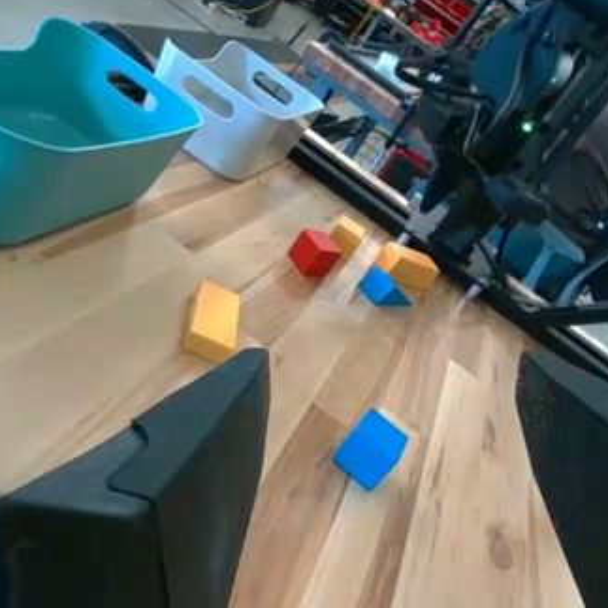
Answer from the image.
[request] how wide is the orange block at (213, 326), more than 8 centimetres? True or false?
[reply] False.
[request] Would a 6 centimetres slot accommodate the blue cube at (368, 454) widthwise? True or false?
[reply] True.
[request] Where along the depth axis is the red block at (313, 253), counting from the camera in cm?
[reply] 53 centimetres.
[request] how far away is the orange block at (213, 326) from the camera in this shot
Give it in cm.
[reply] 38 centimetres.
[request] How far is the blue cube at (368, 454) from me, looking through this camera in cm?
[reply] 36 centimetres.
